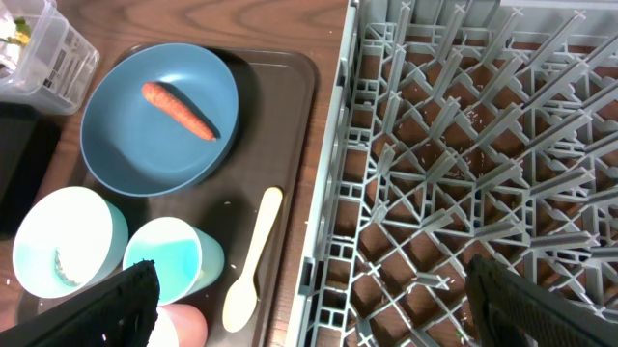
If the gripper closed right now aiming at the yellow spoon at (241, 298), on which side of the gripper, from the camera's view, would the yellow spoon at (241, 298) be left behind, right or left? Left
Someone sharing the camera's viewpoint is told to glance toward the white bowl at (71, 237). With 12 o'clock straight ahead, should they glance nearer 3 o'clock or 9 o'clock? 9 o'clock
